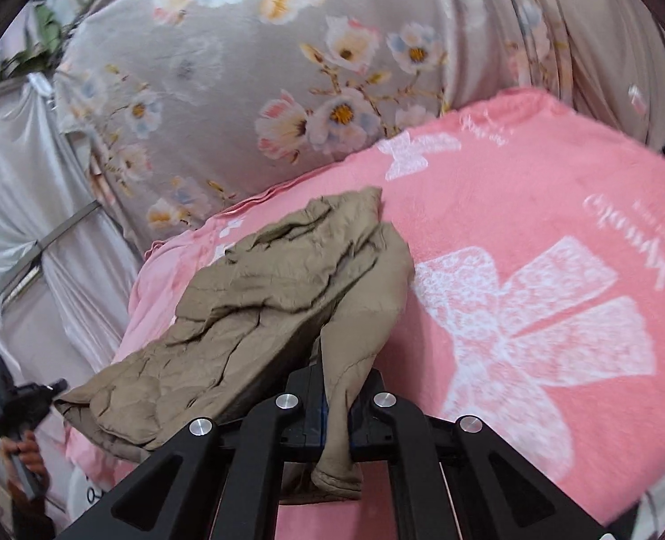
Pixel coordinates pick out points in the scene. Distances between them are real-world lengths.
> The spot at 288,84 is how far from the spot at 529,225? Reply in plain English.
The 3D distance between the spot at 529,225 and the spot at 288,84 comes to 68.4 cm.
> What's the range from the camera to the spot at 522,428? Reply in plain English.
Seen from the camera, the spot at 522,428 lies at a depth of 13.3 cm.
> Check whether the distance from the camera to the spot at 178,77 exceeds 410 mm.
Yes
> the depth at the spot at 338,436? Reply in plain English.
Measured from the camera, the spot at 338,436 is 7.1 cm away.
